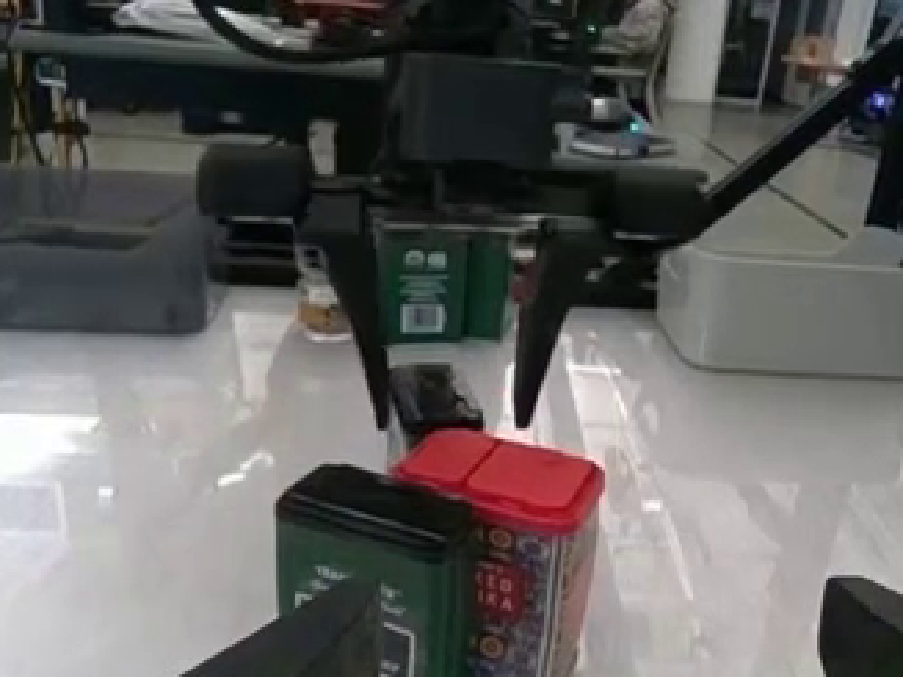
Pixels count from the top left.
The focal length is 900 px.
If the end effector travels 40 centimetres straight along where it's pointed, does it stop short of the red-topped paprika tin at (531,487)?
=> No.
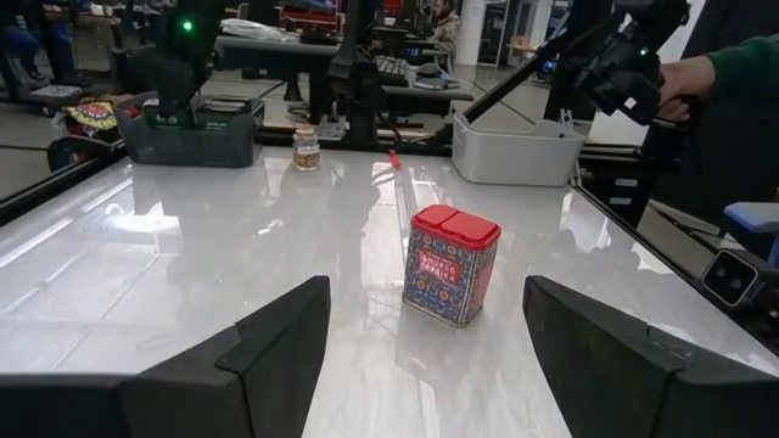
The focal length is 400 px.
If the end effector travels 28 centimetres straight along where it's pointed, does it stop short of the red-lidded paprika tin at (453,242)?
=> No.
